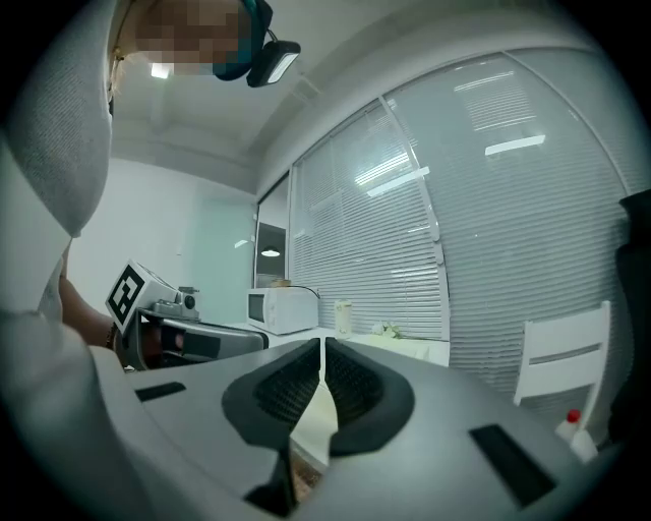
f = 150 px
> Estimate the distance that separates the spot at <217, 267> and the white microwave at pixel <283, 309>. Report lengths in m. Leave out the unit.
1.39
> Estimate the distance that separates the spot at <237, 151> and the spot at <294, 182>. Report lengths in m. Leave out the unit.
1.66
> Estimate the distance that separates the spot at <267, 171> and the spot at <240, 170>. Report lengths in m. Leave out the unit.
0.49
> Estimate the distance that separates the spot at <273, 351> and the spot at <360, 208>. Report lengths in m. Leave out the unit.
0.92
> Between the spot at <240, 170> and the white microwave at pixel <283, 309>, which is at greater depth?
spot at <240, 170>
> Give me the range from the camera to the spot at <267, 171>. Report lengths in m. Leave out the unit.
2.01
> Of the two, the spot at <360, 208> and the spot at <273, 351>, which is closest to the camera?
spot at <273, 351>
